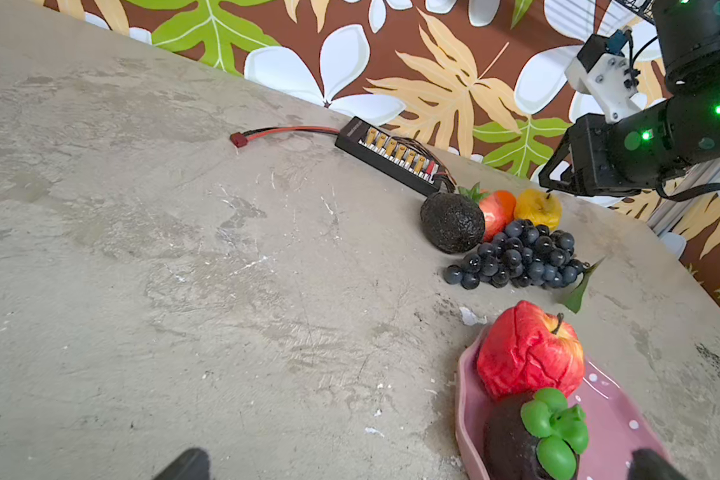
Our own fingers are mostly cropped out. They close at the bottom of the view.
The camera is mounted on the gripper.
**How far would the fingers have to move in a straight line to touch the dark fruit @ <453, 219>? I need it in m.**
0.341 metres

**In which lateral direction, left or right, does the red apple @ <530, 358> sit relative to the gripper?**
right

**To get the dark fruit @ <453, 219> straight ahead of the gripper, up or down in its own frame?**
down

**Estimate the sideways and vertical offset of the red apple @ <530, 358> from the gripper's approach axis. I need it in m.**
right 0.077 metres / down 0.117 metres

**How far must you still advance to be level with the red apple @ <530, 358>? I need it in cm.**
16.4 centimetres

